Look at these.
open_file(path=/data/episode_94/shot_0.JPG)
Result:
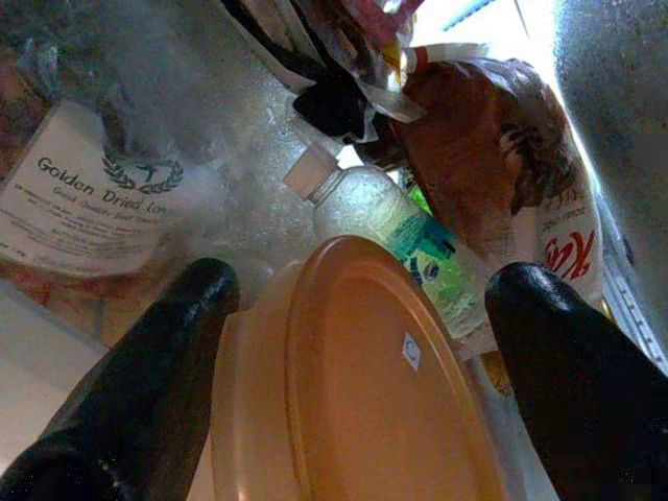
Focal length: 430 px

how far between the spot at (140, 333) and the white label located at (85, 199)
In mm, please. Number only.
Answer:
117
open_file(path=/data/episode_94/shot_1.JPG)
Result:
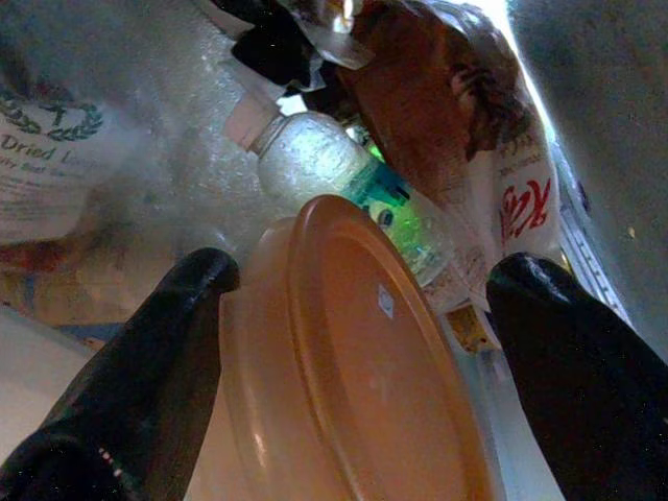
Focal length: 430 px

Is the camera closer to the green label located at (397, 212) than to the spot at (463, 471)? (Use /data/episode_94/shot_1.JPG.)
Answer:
no
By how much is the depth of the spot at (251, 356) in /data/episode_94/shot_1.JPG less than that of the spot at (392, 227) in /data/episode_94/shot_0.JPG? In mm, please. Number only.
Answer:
156
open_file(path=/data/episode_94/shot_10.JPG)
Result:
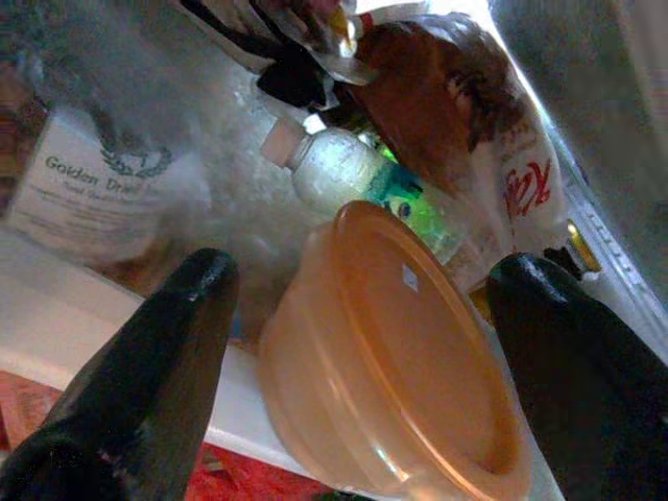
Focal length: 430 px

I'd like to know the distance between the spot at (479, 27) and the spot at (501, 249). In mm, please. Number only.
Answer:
176
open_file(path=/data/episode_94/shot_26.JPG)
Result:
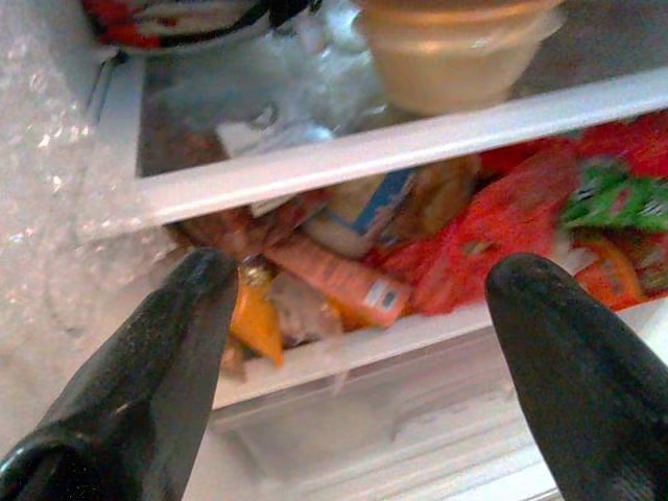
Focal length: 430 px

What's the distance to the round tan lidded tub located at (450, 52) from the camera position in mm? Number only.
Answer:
229
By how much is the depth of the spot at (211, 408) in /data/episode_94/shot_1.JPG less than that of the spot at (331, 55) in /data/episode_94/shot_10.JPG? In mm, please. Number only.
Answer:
211
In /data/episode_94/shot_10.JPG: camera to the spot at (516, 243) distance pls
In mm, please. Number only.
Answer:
318
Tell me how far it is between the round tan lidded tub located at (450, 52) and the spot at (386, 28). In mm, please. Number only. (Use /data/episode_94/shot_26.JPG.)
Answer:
38
